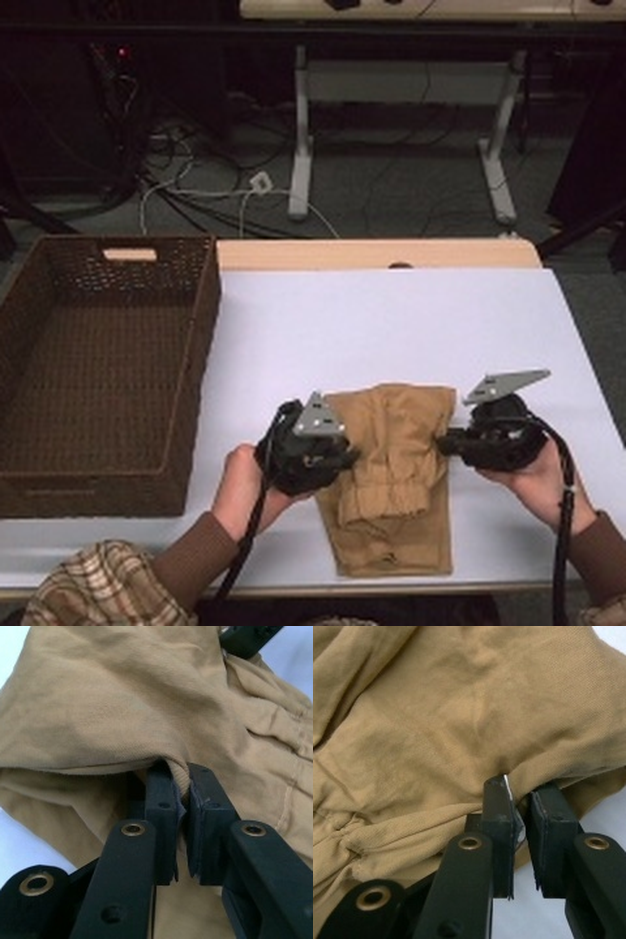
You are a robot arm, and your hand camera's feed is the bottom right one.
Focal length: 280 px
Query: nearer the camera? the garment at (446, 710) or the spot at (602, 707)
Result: the spot at (602, 707)
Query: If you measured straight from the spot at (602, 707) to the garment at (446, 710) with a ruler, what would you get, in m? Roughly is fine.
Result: roughly 0.06 m
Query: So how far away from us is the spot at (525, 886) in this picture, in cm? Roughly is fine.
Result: roughly 13 cm
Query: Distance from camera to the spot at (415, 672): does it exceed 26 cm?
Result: no
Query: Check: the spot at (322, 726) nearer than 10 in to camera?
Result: yes
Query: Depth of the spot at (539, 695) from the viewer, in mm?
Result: roughly 90 mm
